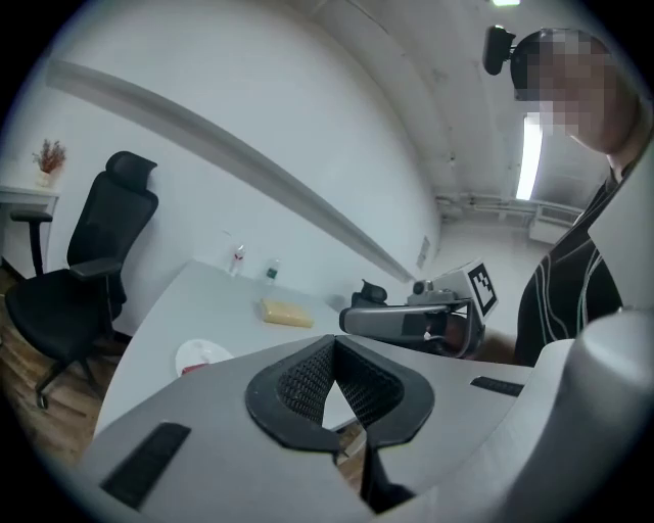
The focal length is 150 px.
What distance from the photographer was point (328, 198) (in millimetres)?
1120

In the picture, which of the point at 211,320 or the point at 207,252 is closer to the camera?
the point at 211,320

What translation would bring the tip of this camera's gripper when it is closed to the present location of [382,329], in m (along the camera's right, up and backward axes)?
(0.040, -0.009, -0.021)

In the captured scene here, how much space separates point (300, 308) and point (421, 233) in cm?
246.8

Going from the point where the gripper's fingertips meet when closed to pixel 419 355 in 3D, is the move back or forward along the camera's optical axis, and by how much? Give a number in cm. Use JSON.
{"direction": "back", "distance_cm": 4.0}

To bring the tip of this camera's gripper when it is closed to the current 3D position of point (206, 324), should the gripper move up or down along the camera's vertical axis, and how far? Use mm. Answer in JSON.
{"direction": "down", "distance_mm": 123}

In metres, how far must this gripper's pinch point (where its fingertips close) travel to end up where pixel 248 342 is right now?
0.391

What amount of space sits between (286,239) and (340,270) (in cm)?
65.7

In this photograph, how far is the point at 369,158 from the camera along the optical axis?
129.9 centimetres

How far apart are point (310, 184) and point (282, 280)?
2.450 feet

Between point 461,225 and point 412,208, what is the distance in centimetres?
186.3

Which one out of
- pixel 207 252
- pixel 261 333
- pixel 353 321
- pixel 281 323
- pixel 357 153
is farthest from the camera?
pixel 357 153

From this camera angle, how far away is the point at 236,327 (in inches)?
16.19

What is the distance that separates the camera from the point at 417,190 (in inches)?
79.46

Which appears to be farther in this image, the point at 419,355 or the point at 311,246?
the point at 311,246

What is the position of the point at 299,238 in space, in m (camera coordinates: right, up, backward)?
(-0.239, 0.181, -1.206)

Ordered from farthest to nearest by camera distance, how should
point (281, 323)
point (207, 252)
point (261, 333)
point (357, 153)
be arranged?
point (357, 153), point (207, 252), point (281, 323), point (261, 333)

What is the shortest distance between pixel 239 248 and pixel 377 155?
1524 mm

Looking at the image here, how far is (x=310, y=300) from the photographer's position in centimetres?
115.2

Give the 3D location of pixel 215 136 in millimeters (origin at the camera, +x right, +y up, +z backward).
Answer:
(-694, 757, -650)

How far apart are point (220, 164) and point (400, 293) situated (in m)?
2.894

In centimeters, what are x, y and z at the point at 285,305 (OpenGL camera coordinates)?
(-20.0, -20.3, -66.9)

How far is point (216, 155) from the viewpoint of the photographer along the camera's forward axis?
0.712 m

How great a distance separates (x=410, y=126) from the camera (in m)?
1.495

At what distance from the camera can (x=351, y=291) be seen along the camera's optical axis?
172.2cm

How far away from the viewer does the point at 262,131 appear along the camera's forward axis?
720 mm
